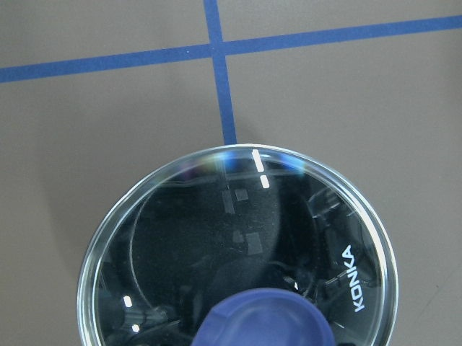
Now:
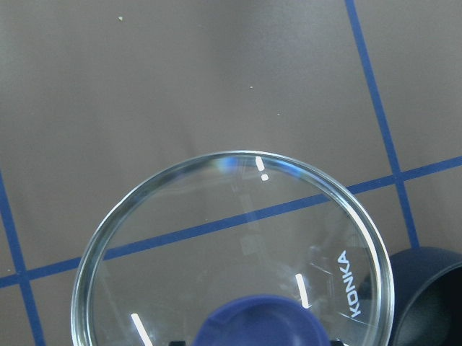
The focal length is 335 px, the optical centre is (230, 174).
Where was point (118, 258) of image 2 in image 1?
out of view
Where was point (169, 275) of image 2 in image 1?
out of view
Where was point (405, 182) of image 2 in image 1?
[227, 58]
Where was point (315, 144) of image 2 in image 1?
out of view
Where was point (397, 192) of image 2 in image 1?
[214, 70]
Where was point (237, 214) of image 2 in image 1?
out of view
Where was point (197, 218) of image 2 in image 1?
out of view
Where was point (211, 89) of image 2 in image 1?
out of view
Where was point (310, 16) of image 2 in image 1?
out of view
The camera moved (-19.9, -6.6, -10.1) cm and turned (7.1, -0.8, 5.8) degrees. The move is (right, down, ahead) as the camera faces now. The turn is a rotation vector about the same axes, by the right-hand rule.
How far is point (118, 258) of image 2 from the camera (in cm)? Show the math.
Same point in image 1: out of view, so can't triangulate
Estimated depth ~ 33.6 cm
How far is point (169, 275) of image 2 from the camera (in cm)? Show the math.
Same point in image 1: out of view, so can't triangulate
Estimated depth ~ 32.4 cm
